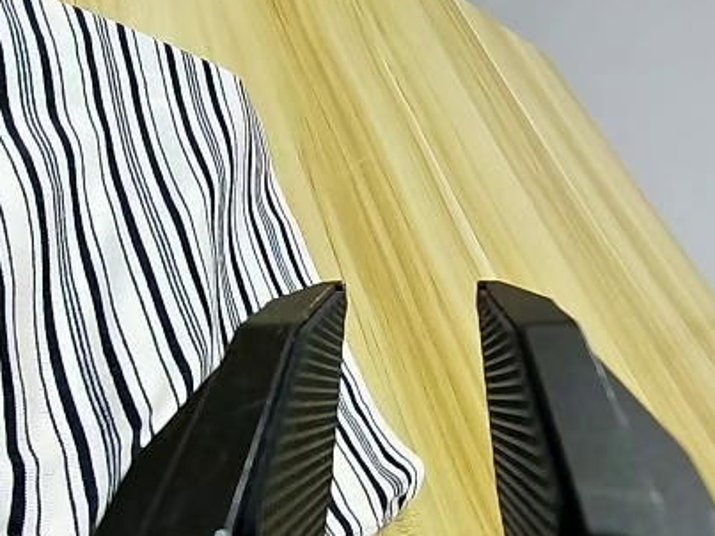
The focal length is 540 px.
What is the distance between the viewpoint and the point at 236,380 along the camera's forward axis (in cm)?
7.0

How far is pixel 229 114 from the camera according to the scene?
0.291m

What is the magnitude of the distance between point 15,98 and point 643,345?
0.459 meters

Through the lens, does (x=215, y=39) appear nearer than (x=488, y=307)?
No

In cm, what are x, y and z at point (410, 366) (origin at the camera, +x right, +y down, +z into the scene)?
(2.7, 4.9, 26.8)

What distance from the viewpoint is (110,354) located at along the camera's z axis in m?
0.185

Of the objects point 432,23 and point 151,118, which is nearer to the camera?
point 151,118

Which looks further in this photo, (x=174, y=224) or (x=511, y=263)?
(x=511, y=263)

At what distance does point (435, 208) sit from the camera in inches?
14.68

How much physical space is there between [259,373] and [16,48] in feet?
0.753

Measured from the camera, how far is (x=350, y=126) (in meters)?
0.369

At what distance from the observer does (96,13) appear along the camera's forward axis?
0.283 metres

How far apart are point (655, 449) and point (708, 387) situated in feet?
1.711

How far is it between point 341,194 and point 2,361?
7.48 inches

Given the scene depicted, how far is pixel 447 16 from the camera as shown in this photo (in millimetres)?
652

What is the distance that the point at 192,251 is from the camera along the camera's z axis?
0.748 ft

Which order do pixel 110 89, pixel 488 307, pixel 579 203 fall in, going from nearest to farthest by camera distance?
1. pixel 488 307
2. pixel 110 89
3. pixel 579 203

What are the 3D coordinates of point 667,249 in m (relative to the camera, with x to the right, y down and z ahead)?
(0.397, -0.024, 0.651)

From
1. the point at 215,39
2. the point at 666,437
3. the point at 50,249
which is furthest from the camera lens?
the point at 215,39

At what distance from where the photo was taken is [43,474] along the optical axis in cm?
15.6

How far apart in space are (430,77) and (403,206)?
0.215 meters

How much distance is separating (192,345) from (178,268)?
0.110 ft

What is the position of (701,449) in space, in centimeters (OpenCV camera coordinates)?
(26.7, 14.2, 39.3)
